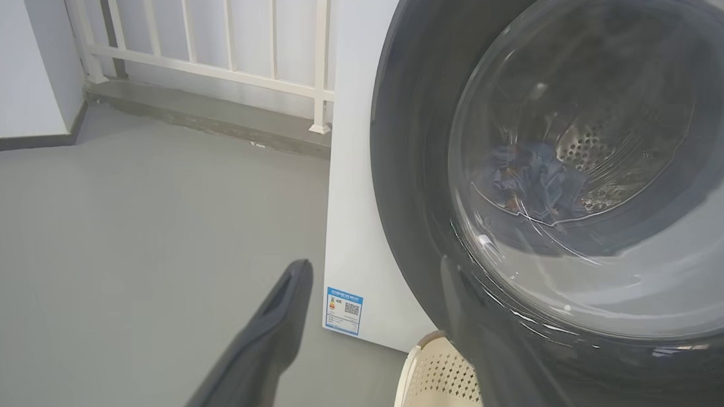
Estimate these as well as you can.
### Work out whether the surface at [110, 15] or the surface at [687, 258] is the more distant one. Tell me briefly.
I think the surface at [110, 15].

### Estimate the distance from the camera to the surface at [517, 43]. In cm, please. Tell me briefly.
31.8cm or so.

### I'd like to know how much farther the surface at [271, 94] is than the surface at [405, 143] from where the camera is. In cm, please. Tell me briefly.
83.9cm behind.

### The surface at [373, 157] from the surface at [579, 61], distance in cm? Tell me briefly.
They're about 25.0cm apart.

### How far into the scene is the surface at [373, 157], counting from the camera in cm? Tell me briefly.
About 38.1cm.

